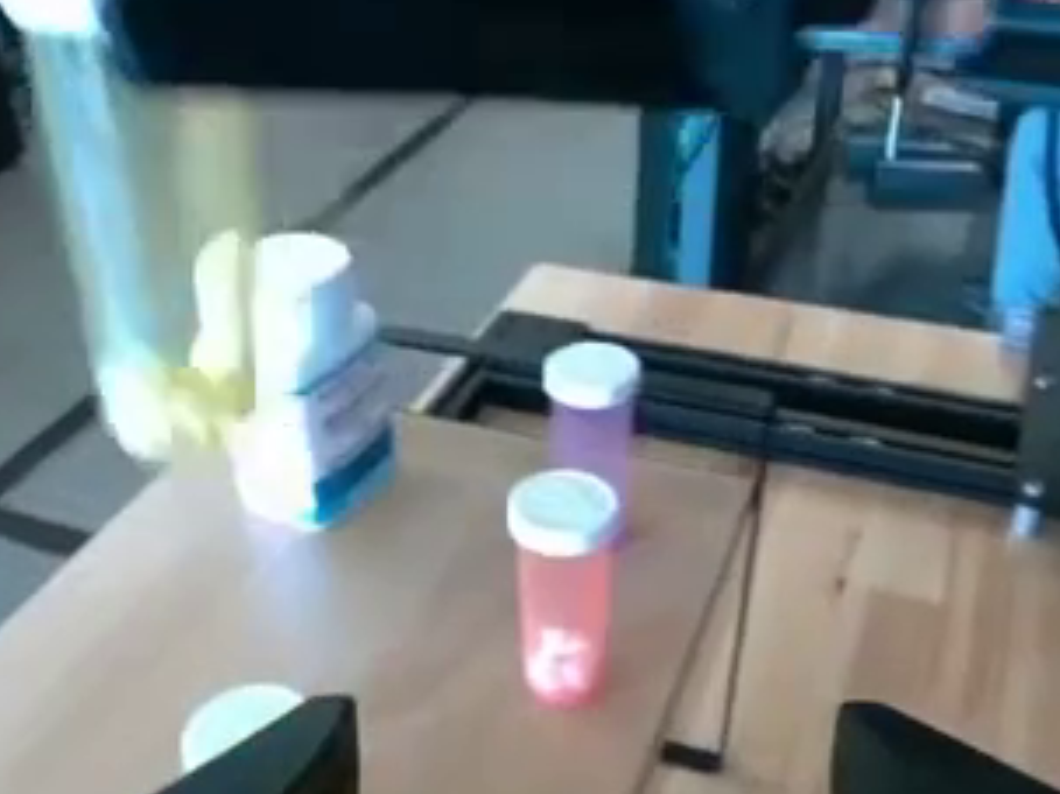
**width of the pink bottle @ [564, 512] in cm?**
2.3 centimetres

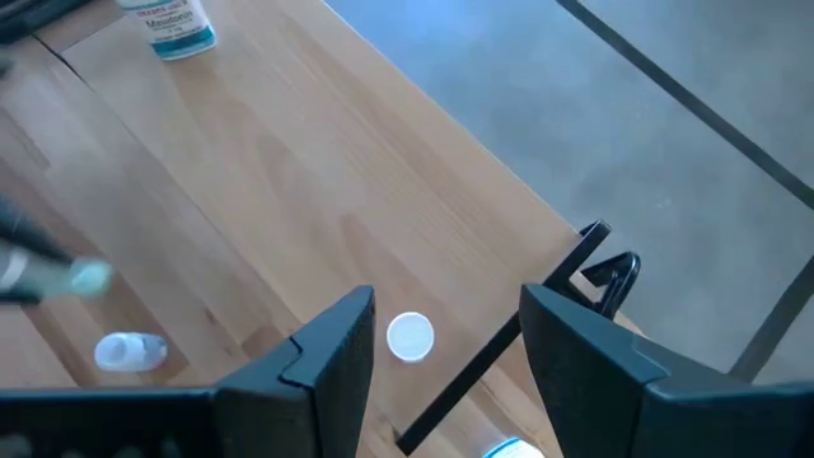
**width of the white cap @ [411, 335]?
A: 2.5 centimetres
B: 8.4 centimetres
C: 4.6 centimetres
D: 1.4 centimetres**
A

